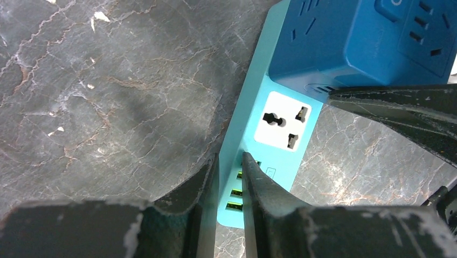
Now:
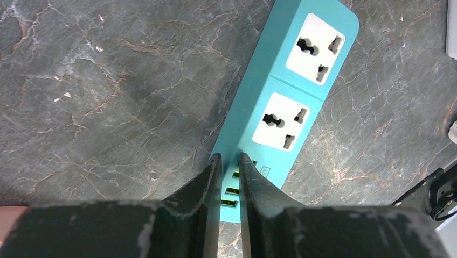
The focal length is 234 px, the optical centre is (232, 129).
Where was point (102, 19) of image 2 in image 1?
[93, 60]
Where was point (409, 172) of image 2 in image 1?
[410, 191]
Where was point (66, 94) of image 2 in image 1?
[59, 128]
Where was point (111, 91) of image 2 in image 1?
[101, 123]
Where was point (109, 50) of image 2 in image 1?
[99, 87]
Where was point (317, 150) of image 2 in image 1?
[308, 173]
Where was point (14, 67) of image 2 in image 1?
[13, 106]
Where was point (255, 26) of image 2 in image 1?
[232, 59]
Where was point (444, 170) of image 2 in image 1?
[447, 188]
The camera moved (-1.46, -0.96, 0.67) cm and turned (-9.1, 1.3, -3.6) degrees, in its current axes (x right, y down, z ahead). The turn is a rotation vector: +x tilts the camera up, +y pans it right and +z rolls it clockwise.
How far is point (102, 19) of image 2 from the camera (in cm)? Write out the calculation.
In image 1: (93, 60)
Lens distortion: small
Corrected for the turn = (93, 60) rotated by (9.1, -1.3, 3.6) degrees = (82, 6)
Disparity in x = 82 - 102 = -20 px
Pixels from centre = 82 - 232 = -150 px
Depth = (focal length · move right - pixels from centre · move ahead) / disparity = (234 · (-1.46) - (-150) · 0.67) / (-20) = (-341.64 - (-100.5)) / (-20) = -241.14 / (-20) = 12.1 cm
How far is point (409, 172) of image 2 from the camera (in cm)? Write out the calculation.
In image 1: (410, 191)
Lens distortion: small
Corrected for the turn = (410, 191) rotated by (9.1, -1.3, 3.6) degrees = (393, 162)
Disparity in x = 393 - 409 = -16 px
Pixels from centre = 393 - 232 = 161 px
Depth = (focal length · move right - pixels from centre · move ahead) / disparity = (234 · (-1.46) - 161 · 0.67) / (-16) = (-341.64 - 107.87) / (-16) = -449.51 / (-16) = 28.1 cm
